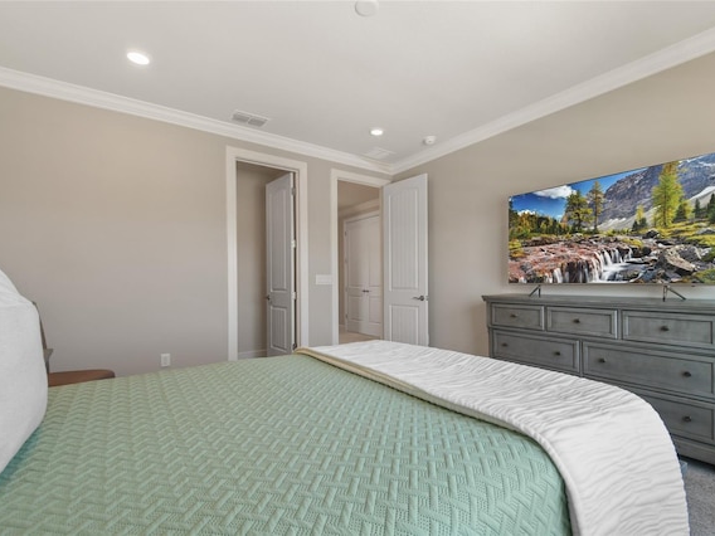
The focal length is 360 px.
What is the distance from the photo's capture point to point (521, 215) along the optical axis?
10.3 ft

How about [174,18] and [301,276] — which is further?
[301,276]

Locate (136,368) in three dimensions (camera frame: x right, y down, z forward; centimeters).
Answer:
(-186, 84, 308)

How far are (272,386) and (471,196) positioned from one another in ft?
9.95

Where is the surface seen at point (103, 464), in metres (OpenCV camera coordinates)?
(-0.55, 0.43, 0.80)

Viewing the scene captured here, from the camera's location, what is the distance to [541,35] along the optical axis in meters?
2.21

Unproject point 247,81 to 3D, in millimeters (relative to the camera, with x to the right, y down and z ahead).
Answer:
(-838, -1429, 2765)

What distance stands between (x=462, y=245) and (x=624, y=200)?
5.04ft

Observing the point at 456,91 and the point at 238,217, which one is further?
the point at 238,217

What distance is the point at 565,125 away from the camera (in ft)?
9.60

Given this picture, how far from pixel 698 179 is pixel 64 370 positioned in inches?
182

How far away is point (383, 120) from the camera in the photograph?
3.39 metres

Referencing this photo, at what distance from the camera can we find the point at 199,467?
777 mm

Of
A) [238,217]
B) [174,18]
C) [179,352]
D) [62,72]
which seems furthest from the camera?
[238,217]

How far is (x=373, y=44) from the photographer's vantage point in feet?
7.57

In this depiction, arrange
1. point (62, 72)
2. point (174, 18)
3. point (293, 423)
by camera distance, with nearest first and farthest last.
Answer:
point (293, 423)
point (174, 18)
point (62, 72)

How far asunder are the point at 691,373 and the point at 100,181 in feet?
14.1

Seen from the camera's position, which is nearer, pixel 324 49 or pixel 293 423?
pixel 293 423

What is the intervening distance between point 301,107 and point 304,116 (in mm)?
170

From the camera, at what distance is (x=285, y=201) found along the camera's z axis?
14.0 ft

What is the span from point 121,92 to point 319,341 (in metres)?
2.94

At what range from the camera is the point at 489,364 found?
1.53m

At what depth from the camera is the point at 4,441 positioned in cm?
71
